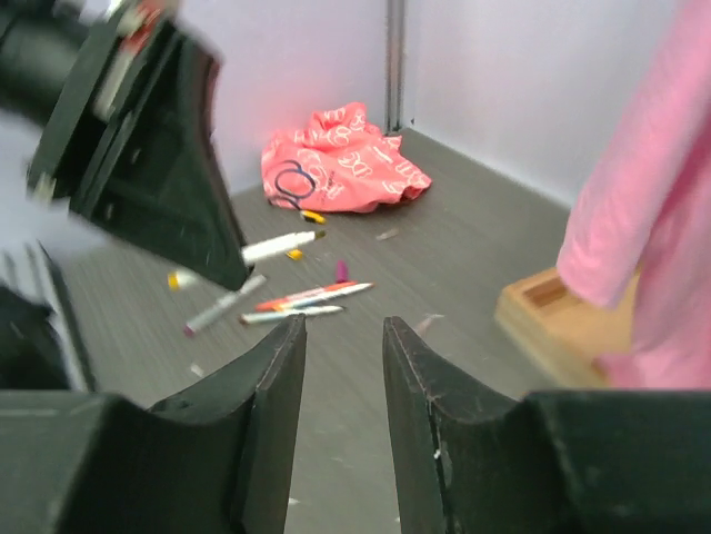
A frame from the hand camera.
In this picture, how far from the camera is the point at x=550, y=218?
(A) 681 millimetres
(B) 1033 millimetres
A
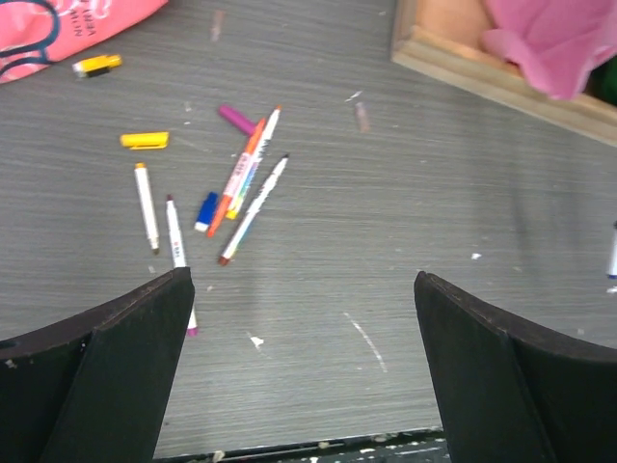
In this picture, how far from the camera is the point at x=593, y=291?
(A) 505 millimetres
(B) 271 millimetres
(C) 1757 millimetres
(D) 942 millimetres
A
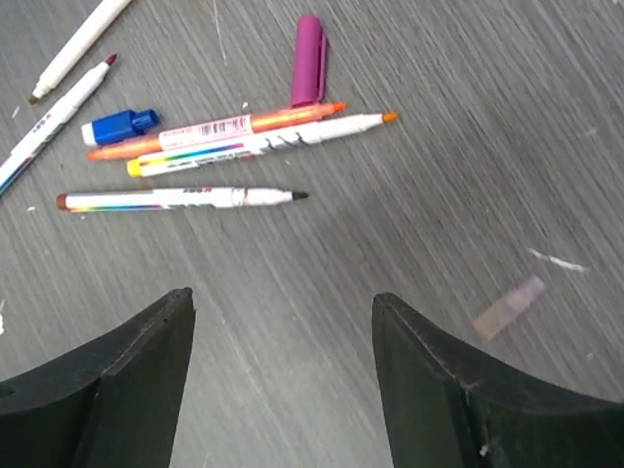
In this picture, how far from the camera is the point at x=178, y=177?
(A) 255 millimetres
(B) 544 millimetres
A
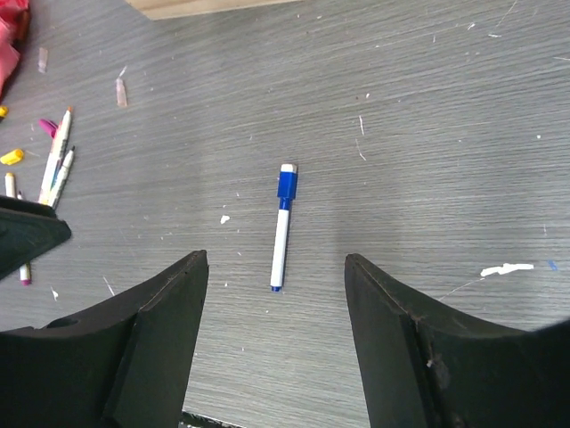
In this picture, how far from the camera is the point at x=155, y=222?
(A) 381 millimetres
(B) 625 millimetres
A
